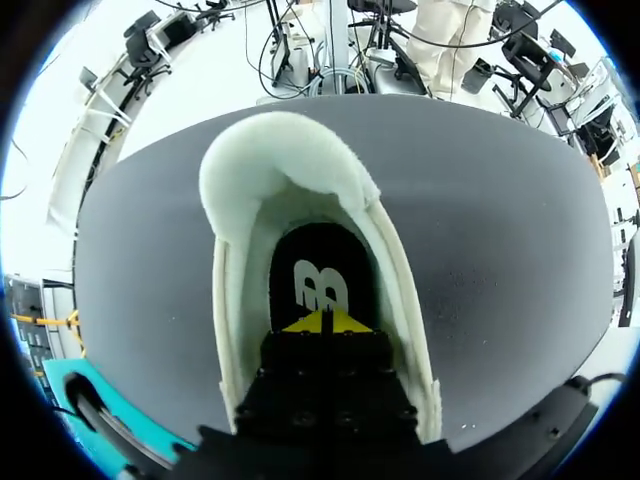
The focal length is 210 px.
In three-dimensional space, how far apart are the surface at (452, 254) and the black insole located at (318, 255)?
10.6 centimeters

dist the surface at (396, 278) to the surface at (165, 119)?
219.6 centimeters

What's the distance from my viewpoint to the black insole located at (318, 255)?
11.8 centimeters

